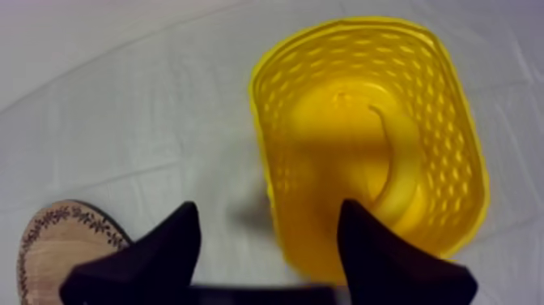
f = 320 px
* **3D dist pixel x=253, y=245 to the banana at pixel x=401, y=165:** 7.2 in.
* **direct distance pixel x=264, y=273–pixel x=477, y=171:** 9.4 in.
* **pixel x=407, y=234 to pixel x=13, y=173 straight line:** 24.6 in.
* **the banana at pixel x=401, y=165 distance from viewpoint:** 12.8 in.
